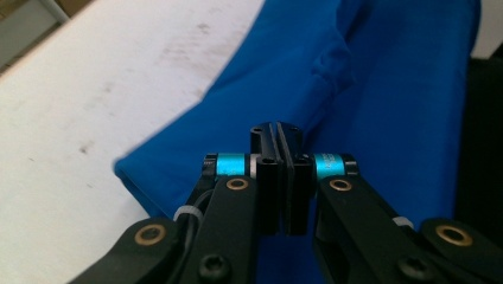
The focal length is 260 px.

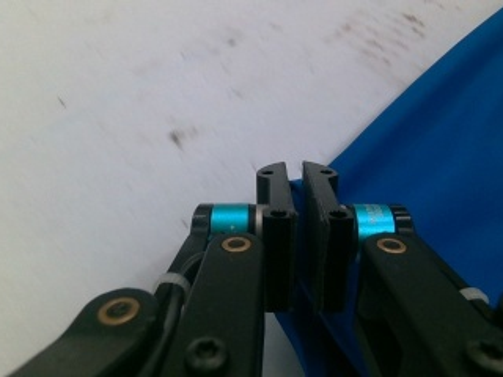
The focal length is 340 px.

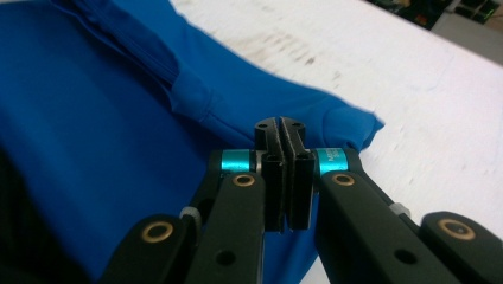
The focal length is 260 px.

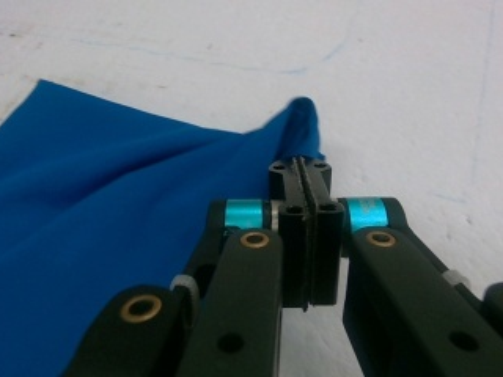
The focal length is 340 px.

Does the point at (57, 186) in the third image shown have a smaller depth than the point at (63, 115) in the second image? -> Yes.
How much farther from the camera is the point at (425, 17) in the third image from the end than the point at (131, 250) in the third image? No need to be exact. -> 17 cm.
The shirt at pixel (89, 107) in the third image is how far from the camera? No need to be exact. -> Approximately 17 cm.
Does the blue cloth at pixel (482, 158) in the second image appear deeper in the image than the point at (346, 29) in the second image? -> No.
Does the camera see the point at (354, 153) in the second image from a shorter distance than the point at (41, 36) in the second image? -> Yes.
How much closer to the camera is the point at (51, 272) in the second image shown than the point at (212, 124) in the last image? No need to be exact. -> 5 cm.
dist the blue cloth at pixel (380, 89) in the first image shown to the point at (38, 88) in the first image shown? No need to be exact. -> Approximately 38 cm.
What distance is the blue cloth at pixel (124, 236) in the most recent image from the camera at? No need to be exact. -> Approximately 14 cm.
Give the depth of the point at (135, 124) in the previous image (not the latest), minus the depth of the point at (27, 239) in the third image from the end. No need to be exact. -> 4 cm.
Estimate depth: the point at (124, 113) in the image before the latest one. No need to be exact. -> Approximately 18 cm.
